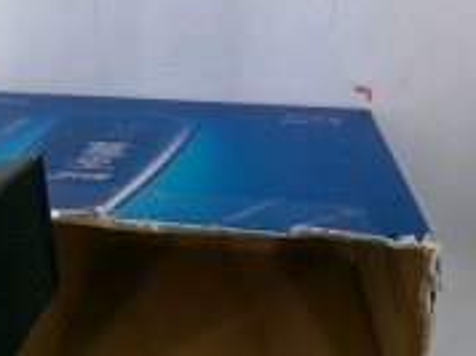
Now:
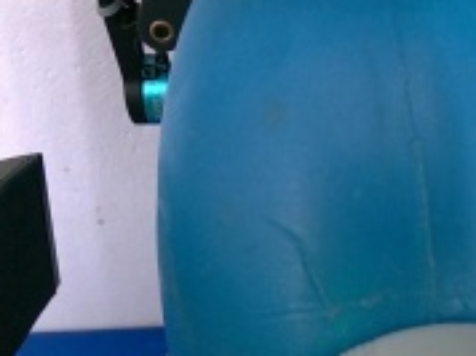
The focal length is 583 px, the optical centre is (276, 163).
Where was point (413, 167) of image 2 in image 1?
out of view
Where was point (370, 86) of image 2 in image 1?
out of view
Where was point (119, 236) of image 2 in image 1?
[247, 8]
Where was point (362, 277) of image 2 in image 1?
out of view
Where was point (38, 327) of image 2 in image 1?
[155, 95]
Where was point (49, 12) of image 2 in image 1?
out of view
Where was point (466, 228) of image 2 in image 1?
out of view
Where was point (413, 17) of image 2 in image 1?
out of view
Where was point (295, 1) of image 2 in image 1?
out of view
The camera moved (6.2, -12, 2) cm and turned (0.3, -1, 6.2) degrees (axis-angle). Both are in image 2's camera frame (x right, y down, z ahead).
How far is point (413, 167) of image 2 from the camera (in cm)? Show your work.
Same point in image 1: out of view, so can't triangulate
Depth by eye ≈ 5.9 cm
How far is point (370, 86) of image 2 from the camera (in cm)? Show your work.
Same point in image 1: out of view, so can't triangulate
Depth by eye ≈ 6.0 cm
